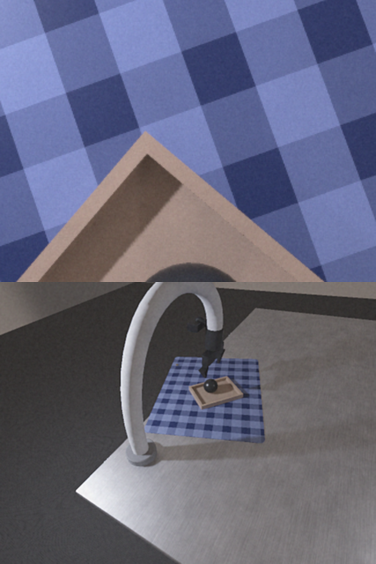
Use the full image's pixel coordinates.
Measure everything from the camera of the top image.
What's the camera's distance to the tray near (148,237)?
About 8.9 in

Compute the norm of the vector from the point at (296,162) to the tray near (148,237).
About 3.1 in

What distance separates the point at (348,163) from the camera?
About 9.0 in

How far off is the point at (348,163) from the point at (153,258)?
About 4.0 in

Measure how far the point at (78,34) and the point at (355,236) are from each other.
About 6.4 in

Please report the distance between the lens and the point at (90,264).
About 8.8 in

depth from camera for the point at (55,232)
About 9.0 in

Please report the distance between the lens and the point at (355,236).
About 8.9 in

